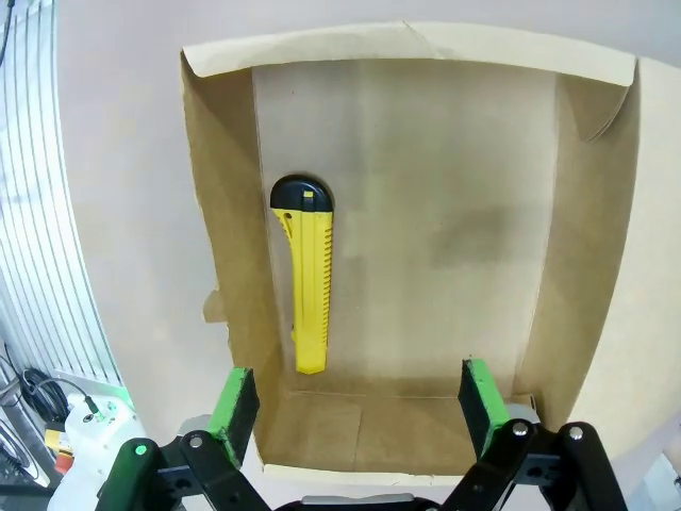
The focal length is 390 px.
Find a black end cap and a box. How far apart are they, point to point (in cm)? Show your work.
Black end cap: pixel (302, 195), depth ≈ 21.8 cm
Box: pixel (580, 245), depth ≈ 17.5 cm
Gap in the image plane ≈ 15.0 cm
Depth gap = 21.8 − 17.5 = 4.3 cm
Total distance = √(gap in the image plane² + depth gap²) = √(15.0² + 4.3²) = 15.6 cm
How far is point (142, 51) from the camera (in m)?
0.207
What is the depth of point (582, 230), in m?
0.173
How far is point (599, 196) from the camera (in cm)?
15.2
